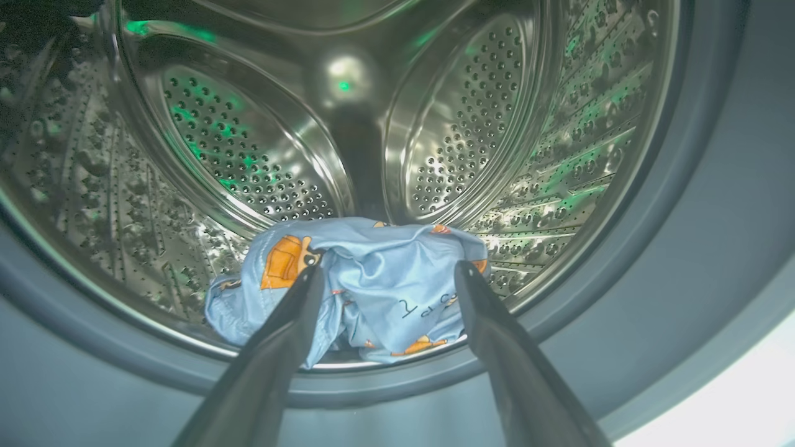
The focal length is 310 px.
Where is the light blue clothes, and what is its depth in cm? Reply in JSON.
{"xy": [372, 292], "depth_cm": 17.8}
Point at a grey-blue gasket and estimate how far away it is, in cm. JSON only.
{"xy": [683, 248], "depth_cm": 11.7}
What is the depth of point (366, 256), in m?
0.178
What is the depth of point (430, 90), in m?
0.385
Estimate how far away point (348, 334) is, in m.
0.198
